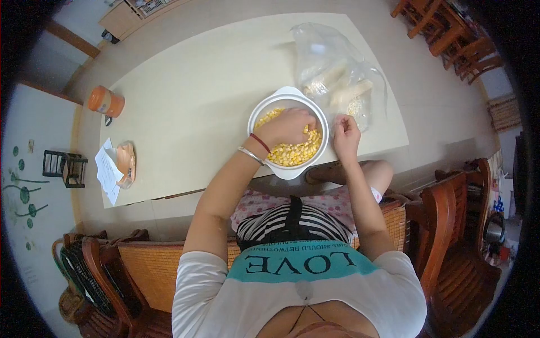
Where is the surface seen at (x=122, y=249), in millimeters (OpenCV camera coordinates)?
(-843, 441, 695)

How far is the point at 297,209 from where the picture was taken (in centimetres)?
39.2

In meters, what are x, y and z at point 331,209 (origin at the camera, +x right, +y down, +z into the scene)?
(0.205, 0.103, 0.487)

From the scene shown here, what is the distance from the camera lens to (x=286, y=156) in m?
0.37

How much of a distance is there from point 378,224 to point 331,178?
56.3 centimetres

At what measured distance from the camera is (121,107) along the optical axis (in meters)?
0.49

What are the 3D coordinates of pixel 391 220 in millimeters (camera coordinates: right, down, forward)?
(529, 188, 551)

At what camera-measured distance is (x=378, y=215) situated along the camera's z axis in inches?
13.00

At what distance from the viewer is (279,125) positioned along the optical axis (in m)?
0.33

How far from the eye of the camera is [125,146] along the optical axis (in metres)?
0.43

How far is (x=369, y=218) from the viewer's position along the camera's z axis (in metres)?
0.34

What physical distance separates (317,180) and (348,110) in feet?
1.72

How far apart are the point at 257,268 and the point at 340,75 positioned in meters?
0.49

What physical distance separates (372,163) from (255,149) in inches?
18.11

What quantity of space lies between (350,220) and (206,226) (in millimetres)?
408

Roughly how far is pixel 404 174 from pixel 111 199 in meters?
1.62

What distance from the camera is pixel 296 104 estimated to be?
1.318ft

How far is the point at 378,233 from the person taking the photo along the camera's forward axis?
0.33 metres
